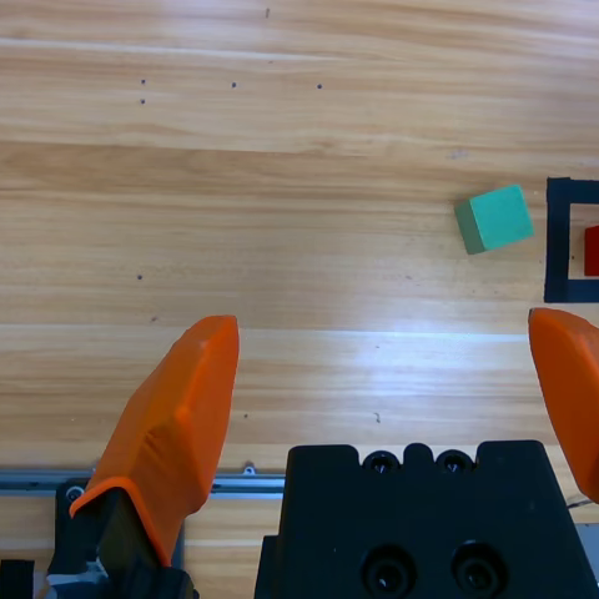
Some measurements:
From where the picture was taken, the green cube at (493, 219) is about 35.7 centimetres away.
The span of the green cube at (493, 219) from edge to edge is 5.0 centimetres.
